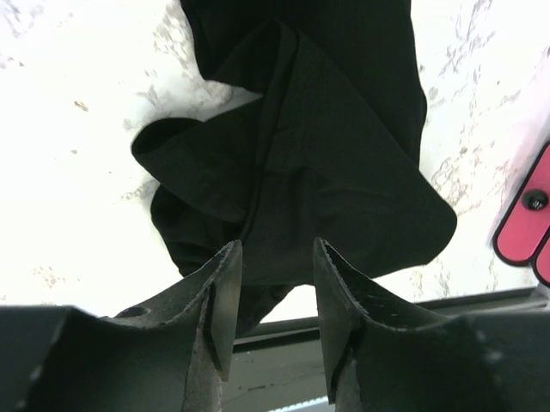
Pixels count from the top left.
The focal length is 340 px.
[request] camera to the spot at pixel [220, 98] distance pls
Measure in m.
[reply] around 0.267 m
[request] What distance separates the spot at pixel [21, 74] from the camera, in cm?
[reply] around 21.2 cm
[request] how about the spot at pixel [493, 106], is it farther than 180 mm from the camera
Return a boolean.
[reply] true
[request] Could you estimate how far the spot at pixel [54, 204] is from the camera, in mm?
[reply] around 251 mm
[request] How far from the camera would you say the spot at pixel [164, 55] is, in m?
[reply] around 0.239 m
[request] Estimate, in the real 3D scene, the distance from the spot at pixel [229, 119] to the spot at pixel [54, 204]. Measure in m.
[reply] around 0.147 m
